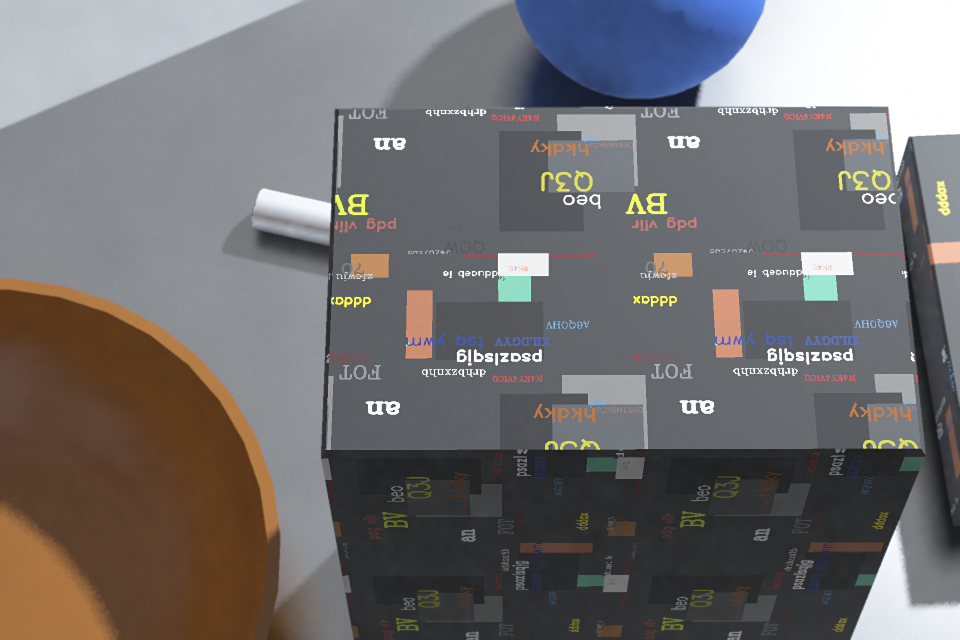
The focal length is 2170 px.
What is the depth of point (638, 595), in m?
0.40
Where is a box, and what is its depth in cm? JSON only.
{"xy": [616, 371], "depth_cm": 34.8}
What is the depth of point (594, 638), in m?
0.41
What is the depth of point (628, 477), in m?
0.35
